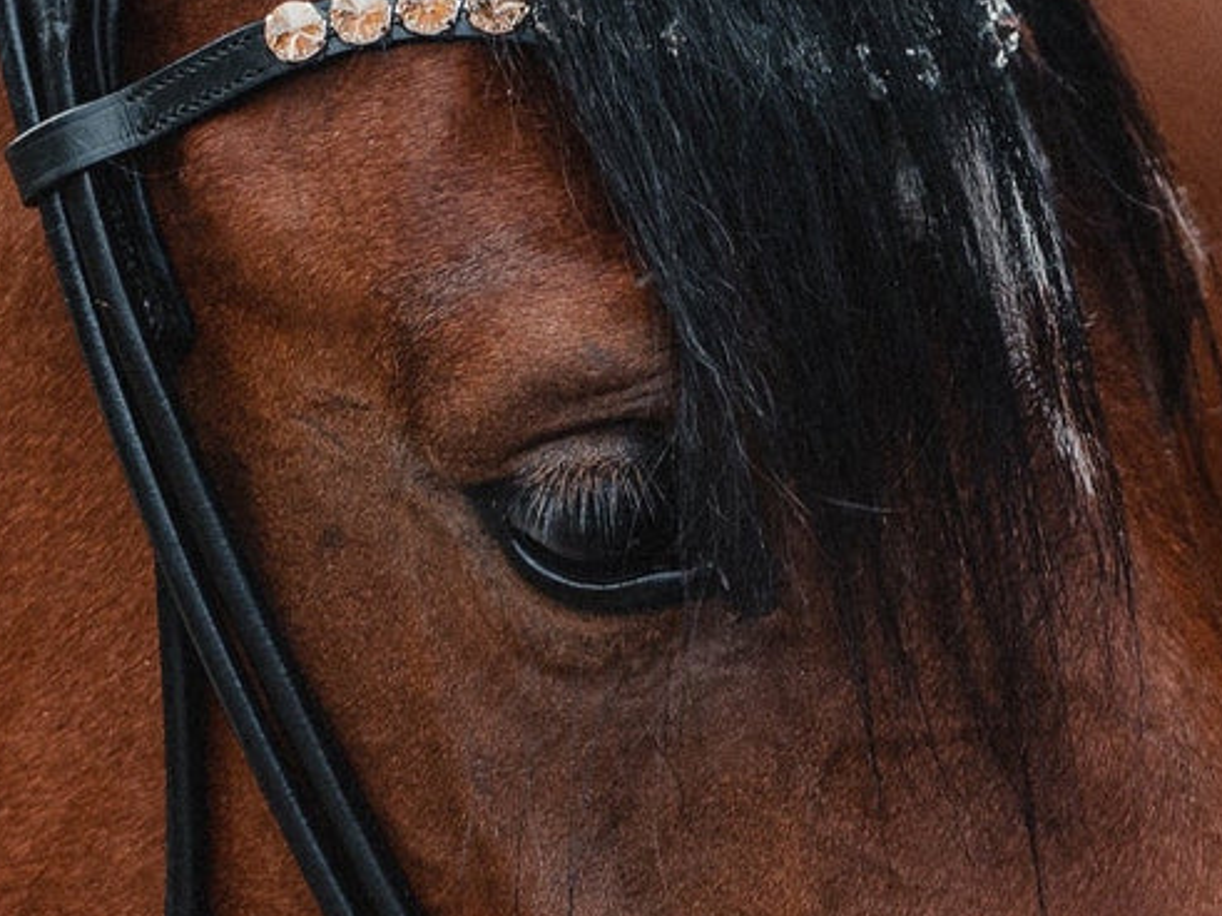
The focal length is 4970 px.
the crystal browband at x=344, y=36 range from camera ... 992mm
